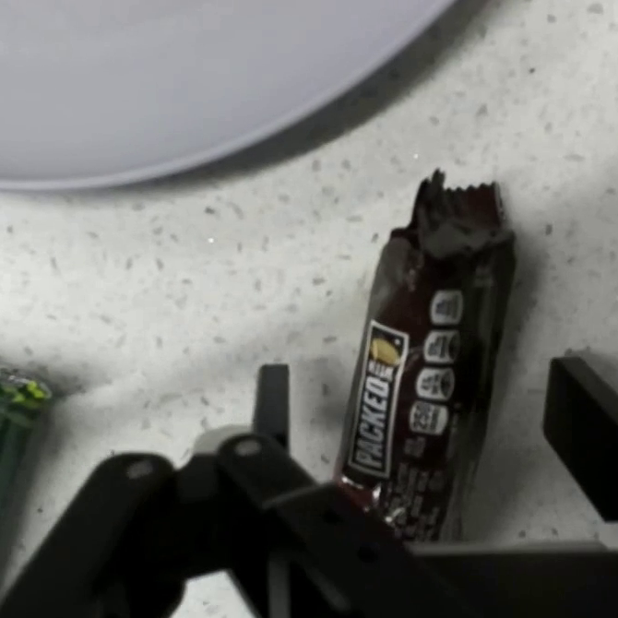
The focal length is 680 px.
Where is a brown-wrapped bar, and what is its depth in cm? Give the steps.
Location: (416, 421)
Endpoints: (362, 344), (494, 369)
Size in the image = √((494 - 362)² + (369 - 344)²) = 134 px
Real size ≈ 3.0 cm
Depth = focal length · real size / size in the image = 680 · 3.0 / 134 = 15.2 cm
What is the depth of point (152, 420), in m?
0.18
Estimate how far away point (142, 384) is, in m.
0.18
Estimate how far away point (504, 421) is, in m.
0.17
